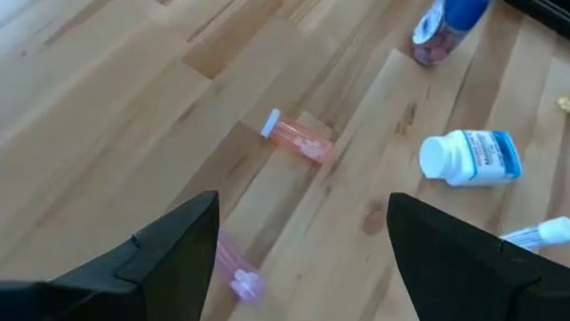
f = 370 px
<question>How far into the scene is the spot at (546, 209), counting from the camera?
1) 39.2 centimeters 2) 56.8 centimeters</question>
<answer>1)</answer>
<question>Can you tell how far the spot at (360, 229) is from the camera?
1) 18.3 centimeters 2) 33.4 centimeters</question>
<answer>2)</answer>
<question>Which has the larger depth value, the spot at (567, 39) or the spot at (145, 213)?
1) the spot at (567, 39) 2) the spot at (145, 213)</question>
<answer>1)</answer>
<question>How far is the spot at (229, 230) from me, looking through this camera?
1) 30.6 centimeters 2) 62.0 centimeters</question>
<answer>1)</answer>
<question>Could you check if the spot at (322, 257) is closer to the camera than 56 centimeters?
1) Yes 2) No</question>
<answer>1)</answer>
